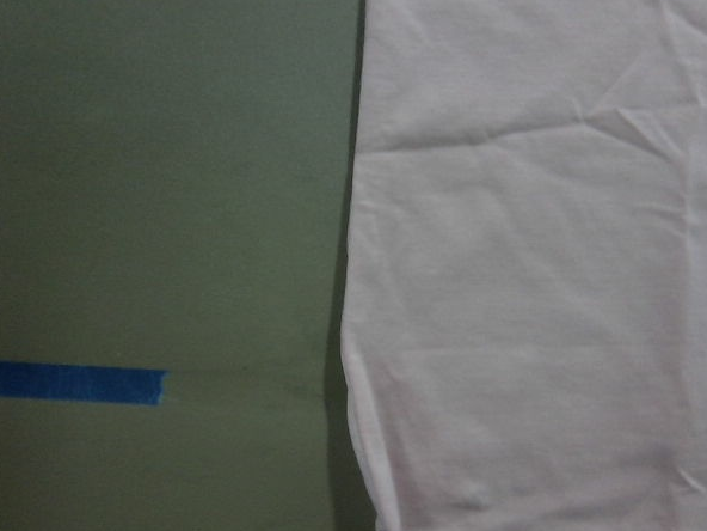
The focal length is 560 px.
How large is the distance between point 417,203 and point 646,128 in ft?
0.272

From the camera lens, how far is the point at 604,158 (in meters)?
0.184

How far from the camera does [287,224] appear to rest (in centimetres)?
17.4

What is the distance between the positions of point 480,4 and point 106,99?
0.403ft

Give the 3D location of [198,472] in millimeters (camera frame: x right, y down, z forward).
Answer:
(-47, 63, 168)

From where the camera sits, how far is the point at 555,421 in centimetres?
18.0

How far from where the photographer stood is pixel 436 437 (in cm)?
17.6

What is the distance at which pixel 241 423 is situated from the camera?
0.169 meters

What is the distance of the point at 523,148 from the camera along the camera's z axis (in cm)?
18.2

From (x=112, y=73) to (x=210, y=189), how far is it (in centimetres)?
4.7

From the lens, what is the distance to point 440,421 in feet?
0.578

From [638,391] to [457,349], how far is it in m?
0.062

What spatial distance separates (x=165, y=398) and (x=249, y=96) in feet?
0.317

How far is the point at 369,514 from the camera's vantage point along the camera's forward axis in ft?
0.560

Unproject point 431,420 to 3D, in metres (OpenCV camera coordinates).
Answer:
(0.025, 0.049, 0.176)

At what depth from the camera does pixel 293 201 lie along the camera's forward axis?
0.571 ft

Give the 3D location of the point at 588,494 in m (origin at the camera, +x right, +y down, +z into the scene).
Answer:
(0.077, 0.075, 0.181)

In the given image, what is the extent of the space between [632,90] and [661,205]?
40mm
